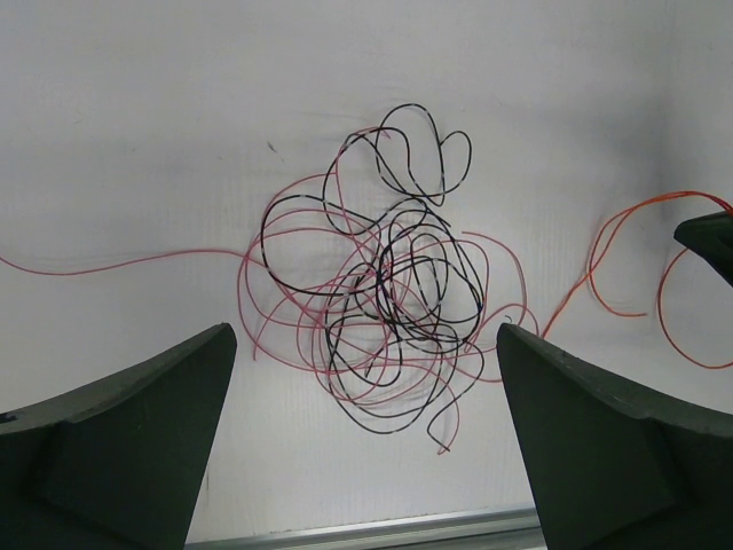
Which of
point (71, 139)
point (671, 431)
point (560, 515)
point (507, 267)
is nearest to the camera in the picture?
point (671, 431)

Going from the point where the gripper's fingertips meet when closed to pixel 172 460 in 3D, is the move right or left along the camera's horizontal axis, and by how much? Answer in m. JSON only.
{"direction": "left", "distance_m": 0.041}

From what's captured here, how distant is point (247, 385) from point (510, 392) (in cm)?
21.4

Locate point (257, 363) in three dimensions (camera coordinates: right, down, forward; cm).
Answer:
(-6.7, 5.2, 31.0)

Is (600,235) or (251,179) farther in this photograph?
(600,235)

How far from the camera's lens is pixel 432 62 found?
0.30 metres

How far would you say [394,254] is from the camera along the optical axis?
0.32 meters

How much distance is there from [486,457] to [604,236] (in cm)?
19.9

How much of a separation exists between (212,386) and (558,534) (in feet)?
0.32

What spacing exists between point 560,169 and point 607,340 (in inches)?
5.72

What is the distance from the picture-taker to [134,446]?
3.50 inches

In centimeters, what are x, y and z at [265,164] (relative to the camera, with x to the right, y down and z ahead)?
(-5.9, -8.1, 29.3)

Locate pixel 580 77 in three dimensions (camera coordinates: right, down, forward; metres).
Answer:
(0.169, -0.158, 0.325)

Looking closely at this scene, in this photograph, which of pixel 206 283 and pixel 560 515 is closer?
pixel 560 515

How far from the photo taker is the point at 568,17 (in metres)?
0.32

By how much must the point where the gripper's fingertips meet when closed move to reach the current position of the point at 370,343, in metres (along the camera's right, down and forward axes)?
(0.013, 0.022, 0.173)

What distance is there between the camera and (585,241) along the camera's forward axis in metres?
0.34

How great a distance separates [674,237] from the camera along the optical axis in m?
0.33

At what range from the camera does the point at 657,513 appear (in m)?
0.07

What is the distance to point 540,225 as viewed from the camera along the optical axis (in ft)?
1.10

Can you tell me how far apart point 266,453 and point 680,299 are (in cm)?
35.9

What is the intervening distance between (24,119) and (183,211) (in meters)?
0.10

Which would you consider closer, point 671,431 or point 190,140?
point 671,431

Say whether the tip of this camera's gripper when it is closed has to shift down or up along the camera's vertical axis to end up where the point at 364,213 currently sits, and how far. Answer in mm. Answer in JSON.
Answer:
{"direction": "up", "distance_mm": 69}

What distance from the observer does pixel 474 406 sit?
1.132ft

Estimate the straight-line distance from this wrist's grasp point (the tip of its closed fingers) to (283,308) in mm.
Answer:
166

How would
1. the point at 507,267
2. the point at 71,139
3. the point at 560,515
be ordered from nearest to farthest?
the point at 560,515 → the point at 71,139 → the point at 507,267
